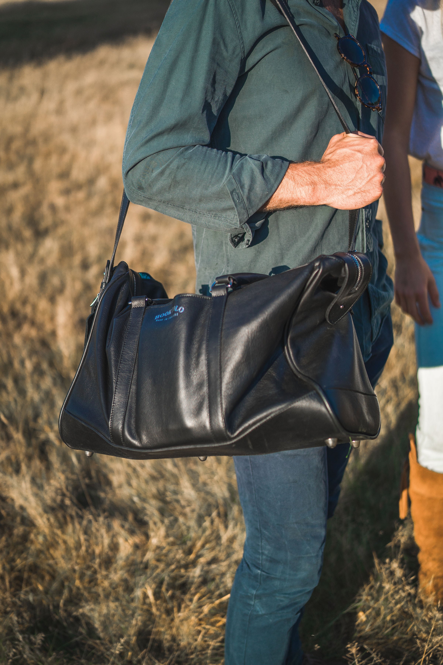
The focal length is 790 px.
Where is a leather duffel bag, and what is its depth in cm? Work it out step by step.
Location: (224, 363)
Opposite edges: (72, 385), (357, 348)
Size in pixels = sqrt((357 - 72)^2 + (385 - 348)^2) = 287 px
Physical size ≈ 40.5 cm
Distance = focal length * physical size / size in pixels = 790 * 40.5 / 287 = 111.5 cm
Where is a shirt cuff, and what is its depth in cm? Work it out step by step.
Location: (254, 183)
Opposite edges: (236, 211), (273, 157)
Size in pixels = sqrt((273 - 236)^2 + (211 - 157)^2) = 65 px
Physical size ≈ 9.6 cm
Distance = focal length * physical size / size in pixels = 790 * 9.6 / 65 = 116.7 cm
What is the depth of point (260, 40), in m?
1.177
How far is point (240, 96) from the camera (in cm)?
121.0
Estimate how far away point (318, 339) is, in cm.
112.1
